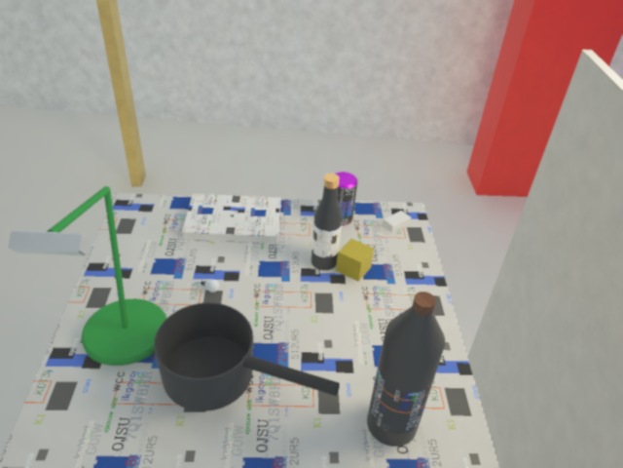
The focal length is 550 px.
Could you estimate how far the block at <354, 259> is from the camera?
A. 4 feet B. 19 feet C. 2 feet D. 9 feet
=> A
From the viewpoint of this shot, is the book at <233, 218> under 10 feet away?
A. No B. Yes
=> B
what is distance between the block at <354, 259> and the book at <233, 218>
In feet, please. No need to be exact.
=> 1 foot
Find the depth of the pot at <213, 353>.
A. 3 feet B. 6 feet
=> A
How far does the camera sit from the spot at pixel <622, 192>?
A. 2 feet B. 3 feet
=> B
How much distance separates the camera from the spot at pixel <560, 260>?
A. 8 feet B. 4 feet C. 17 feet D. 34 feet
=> B
